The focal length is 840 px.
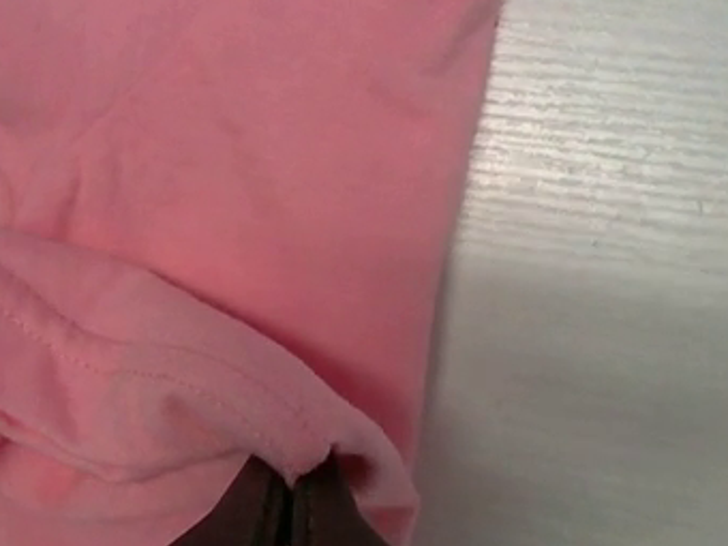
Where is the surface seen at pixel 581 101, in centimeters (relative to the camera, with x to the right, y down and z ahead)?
(4.4, -3.4, 17.8)

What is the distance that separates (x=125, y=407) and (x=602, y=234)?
10.2 cm

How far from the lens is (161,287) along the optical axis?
0.167m

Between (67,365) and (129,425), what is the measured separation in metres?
0.021

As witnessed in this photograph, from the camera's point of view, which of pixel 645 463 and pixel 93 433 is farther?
pixel 645 463

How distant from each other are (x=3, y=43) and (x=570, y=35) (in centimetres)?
11.9

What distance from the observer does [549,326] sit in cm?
17.9

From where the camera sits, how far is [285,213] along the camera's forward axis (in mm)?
175

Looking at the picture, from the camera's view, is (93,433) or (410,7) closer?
(93,433)

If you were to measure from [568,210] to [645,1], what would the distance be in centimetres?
4.3

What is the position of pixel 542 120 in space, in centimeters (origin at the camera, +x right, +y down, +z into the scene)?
(3.7, -3.1, 17.9)

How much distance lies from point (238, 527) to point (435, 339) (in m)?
0.092

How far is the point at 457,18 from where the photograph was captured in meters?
0.172

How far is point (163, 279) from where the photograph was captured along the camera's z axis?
0.554 ft

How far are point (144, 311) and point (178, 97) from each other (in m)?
0.046

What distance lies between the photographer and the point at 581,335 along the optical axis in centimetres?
17.8

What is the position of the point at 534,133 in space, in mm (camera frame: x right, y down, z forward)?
(35, -28, 179)

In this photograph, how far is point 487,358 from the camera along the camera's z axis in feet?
0.594

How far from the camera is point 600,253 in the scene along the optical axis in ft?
0.582

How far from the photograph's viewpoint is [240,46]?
17.6cm

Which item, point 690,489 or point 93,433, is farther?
point 690,489
